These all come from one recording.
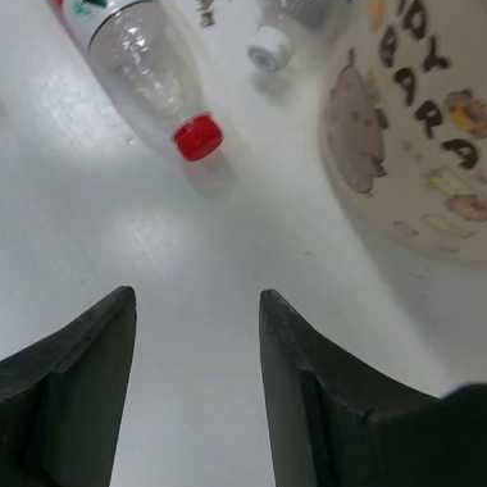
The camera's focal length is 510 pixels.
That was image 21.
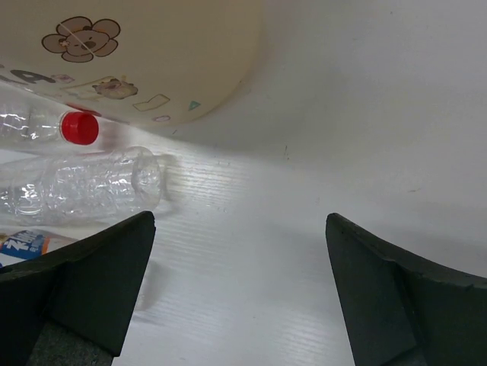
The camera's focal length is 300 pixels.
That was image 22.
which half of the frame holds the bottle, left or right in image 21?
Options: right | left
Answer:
left
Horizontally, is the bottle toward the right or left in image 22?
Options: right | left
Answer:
left
